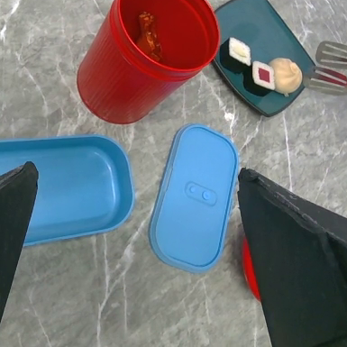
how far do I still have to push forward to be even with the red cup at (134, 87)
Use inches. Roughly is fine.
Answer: 7
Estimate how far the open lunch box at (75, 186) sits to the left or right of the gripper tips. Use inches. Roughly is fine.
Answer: 3 to the left
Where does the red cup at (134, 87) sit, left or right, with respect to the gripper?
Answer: left
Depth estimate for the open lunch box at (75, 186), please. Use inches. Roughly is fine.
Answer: 15
